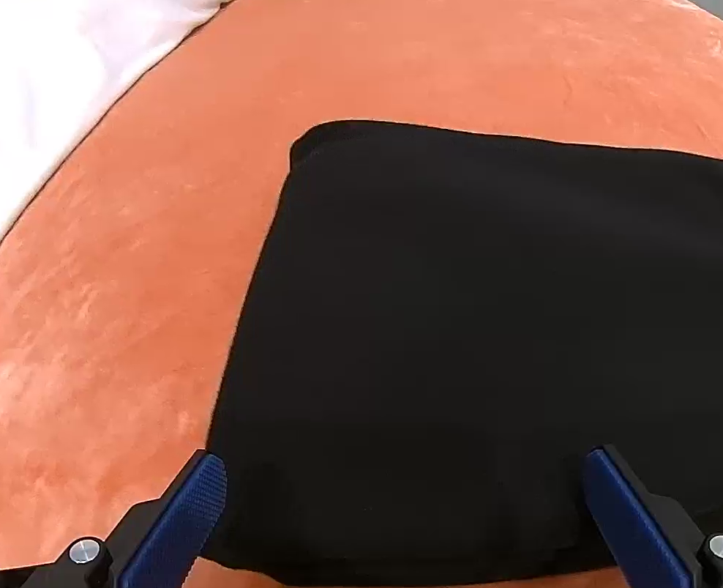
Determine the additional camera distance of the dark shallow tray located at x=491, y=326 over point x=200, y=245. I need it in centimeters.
I can't answer that: there isn't a dark shallow tray in the photo.
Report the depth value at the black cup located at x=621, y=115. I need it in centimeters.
No black cup in view, so I can't say.
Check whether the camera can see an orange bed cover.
Yes.
